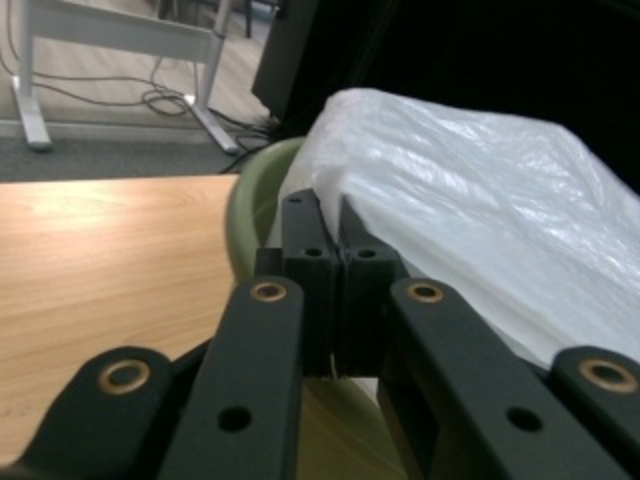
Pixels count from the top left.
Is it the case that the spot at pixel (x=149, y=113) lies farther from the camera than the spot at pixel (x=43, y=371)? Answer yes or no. yes
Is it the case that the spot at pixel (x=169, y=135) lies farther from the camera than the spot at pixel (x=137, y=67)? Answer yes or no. no
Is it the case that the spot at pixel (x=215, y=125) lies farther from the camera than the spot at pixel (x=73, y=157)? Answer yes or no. yes
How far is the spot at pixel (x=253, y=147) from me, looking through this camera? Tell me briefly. The spot at pixel (x=253, y=147) sits about 2.03 m away.
